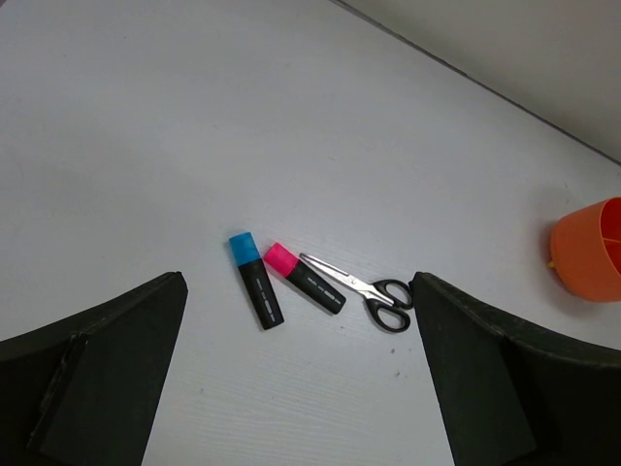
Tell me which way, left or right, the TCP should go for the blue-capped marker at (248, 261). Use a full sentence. From the hand's current position, the blue-capped marker at (248, 261) is to the left.
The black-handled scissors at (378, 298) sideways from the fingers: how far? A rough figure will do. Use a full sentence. The lateral shift required before the jaws line up with the black-handled scissors at (378, 298) is 9cm to the right.
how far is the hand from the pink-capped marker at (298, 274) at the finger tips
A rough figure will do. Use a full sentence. The pink-capped marker at (298, 274) is located 27cm from the end effector's fingertips.
